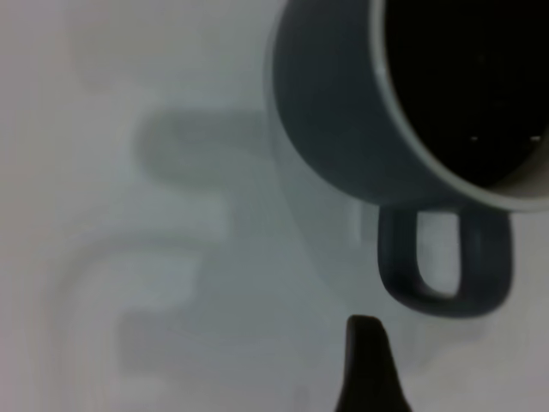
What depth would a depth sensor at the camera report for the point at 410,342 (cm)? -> roughly 24.3 cm
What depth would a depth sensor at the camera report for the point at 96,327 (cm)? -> roughly 20.8 cm
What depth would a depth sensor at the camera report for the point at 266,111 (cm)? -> roughly 21.4 cm
